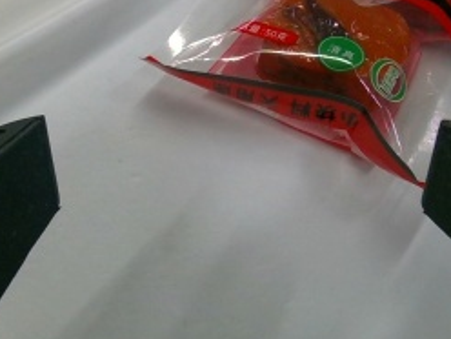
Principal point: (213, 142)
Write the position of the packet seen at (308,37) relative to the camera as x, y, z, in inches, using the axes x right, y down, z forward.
(1.4, -1.6, 5.9)
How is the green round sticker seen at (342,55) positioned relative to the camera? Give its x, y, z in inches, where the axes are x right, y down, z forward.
(1.9, -1.2, 5.7)
